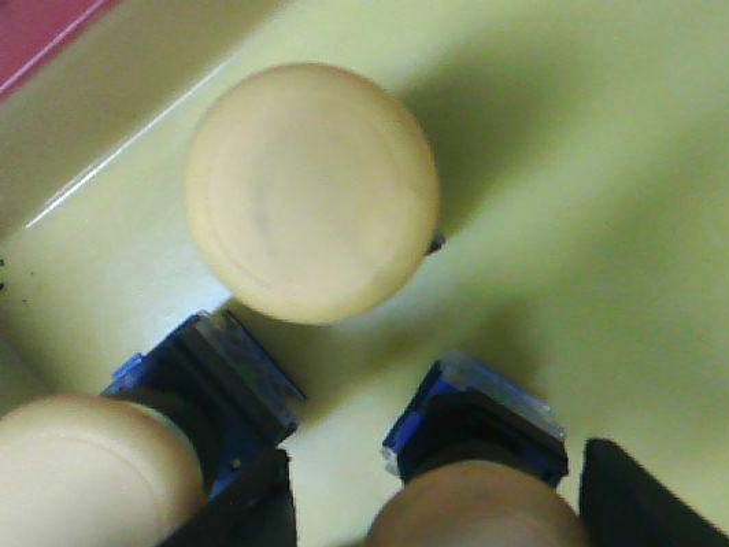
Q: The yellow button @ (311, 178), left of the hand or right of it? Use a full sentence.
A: Relative to the gripper, the yellow button @ (311, 178) is on the left.
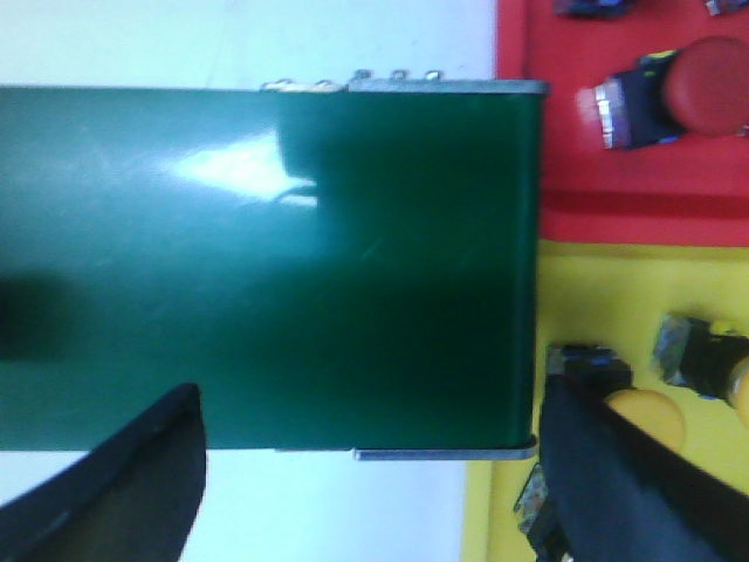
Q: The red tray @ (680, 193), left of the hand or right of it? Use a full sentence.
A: Relative to the gripper, the red tray @ (680, 193) is on the right.
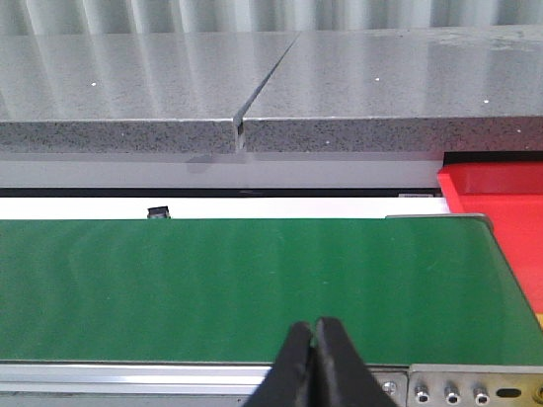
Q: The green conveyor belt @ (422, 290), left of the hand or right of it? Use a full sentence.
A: Relative to the gripper, the green conveyor belt @ (422, 290) is on the right.
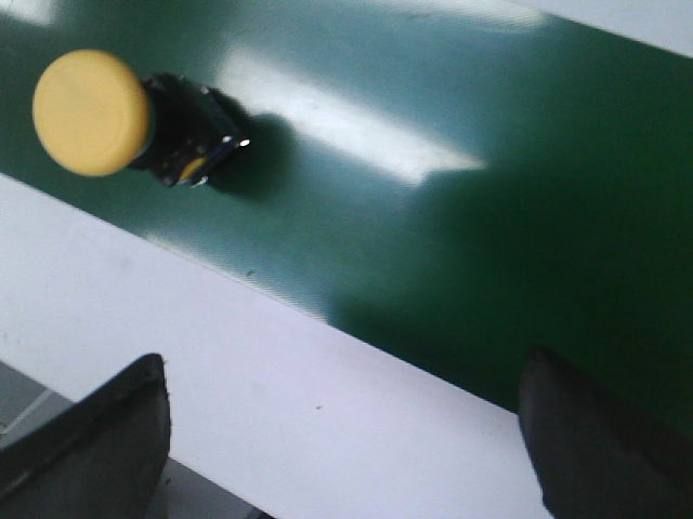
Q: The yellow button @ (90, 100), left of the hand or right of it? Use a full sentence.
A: Relative to the gripper, the yellow button @ (90, 100) is on the left.
